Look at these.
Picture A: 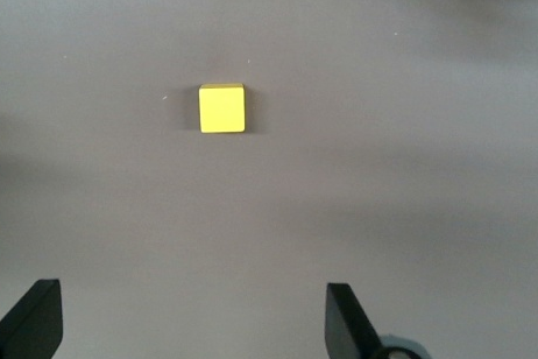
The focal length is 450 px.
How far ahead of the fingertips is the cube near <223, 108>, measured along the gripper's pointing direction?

34.7 cm.

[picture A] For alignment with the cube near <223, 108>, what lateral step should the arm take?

0.9 cm to the right.

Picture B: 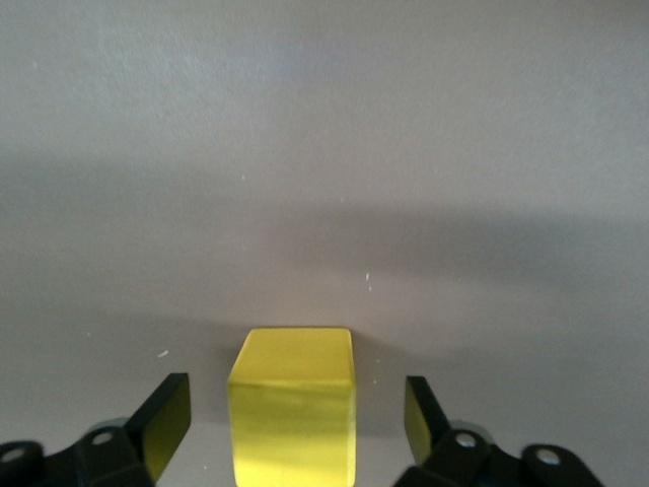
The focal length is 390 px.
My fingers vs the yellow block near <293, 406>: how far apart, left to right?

0.2 cm to the left.

